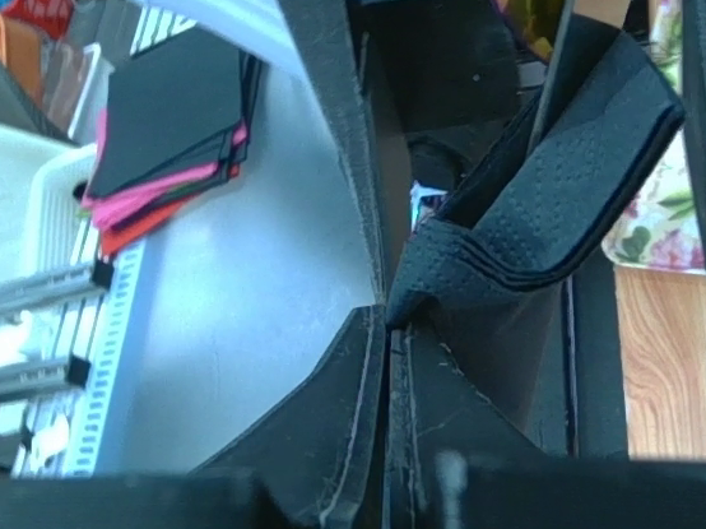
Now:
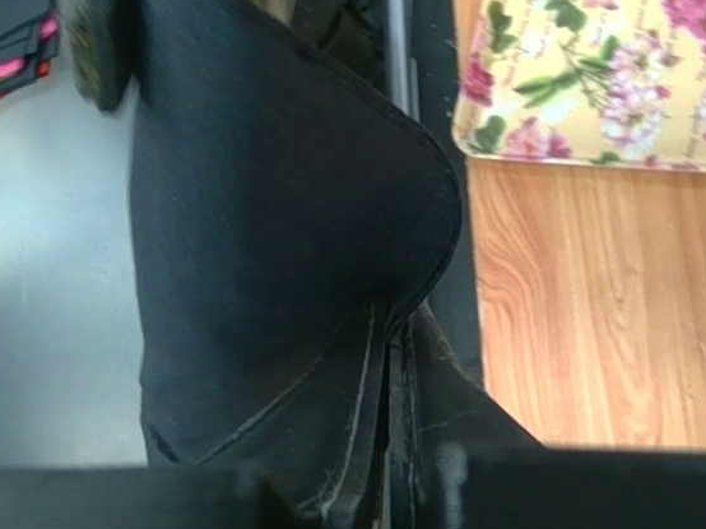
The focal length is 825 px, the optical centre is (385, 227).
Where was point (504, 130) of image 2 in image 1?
[649, 240]
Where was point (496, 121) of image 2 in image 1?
[641, 232]
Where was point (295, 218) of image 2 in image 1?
moved
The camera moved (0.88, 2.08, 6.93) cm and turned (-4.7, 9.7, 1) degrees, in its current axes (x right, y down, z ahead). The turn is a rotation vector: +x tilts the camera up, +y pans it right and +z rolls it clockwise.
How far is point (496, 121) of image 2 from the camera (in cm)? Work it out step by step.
In image 1: (641, 232)
Lens distortion: small
Without the rotation = (641, 232) rotated by (4.7, -9.7, -1) degrees = (494, 162)
Disparity in y = 162 − 121 = 41 px
Pixels from centre = 162 − 227 = -65 px
Depth = (focal length × move down − pixels from centre × move ahead) / disparity = (825 × 2.08 − (-65) × 6.93) / 41 = (1716 − (-450.45)) / 41 = 2166.45 / 41 = 52.8 cm
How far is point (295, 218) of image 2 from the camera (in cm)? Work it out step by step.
In image 1: it moved, so can't triangulate
Depth by eye ≈ 10.6 cm
